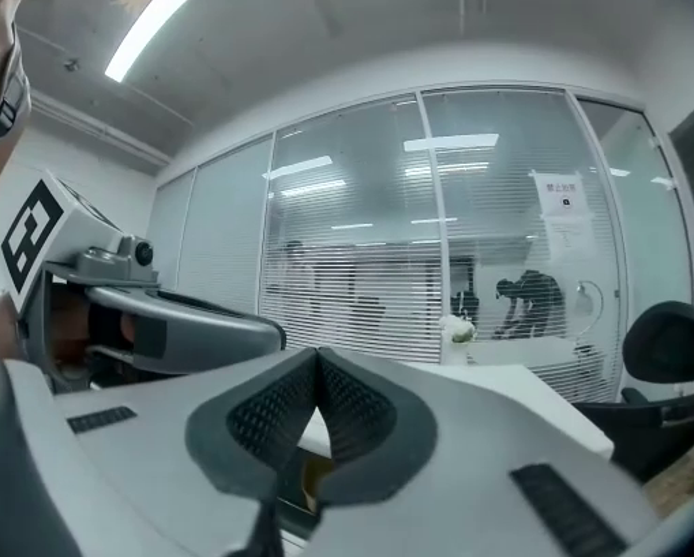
Operator: camera to point x=287, y=134 longer than camera to point x=446, y=251? Return a boolean.
Robot: True
Operator: camera to point x=168, y=160 longer than camera to point x=242, y=68? Return a boolean.
Robot: True
Operator: camera to point x=431, y=193 longer than camera to point x=243, y=111? Return a boolean.
Robot: False
Operator: From the camera, how far is point x=359, y=163 in cm?
Robot: About 109 cm
Operator: How far apart, point to point, are point x=287, y=134 and point x=168, y=160 in cm?
Robot: About 214 cm
